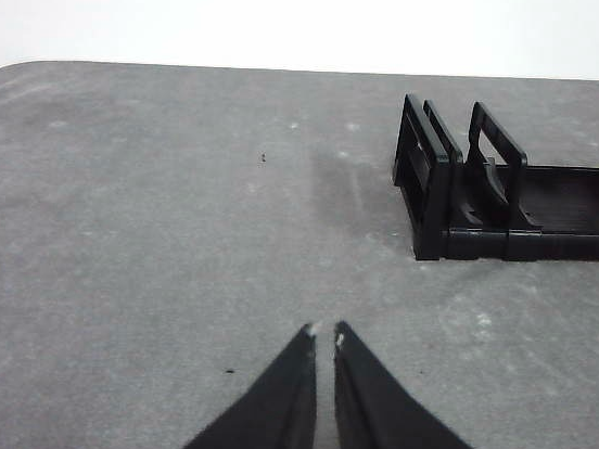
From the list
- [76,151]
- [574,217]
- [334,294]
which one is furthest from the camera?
[76,151]

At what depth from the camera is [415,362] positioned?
264 millimetres

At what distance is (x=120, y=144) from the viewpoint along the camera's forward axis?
47.9 cm

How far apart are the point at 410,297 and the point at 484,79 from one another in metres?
0.51

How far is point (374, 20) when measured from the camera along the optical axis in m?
0.67

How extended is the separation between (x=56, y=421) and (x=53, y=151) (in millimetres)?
301

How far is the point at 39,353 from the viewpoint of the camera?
267mm

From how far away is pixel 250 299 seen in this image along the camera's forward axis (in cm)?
30.3

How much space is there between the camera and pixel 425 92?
0.64 meters

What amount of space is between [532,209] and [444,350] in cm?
18.0

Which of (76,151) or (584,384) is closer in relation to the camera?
(584,384)

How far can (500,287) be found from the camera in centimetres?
31.6

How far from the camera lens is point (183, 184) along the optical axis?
1.376 ft

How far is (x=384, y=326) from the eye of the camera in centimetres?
28.5

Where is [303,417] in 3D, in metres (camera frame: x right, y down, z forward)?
(0.001, 0.037, 0.096)

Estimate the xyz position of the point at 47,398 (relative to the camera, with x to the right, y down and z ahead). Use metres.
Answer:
(-0.120, 0.083, 0.244)

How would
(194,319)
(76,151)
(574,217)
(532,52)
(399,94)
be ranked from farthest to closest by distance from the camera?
(532,52) > (399,94) > (76,151) > (574,217) > (194,319)

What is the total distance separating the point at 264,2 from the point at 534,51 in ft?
1.28

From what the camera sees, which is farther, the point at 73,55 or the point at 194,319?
the point at 73,55

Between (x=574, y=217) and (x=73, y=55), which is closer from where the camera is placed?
(x=574, y=217)

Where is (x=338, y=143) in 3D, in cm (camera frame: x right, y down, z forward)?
(3.9, -8.3, 50.0)

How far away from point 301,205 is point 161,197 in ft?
0.37

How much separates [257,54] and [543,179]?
0.44 meters
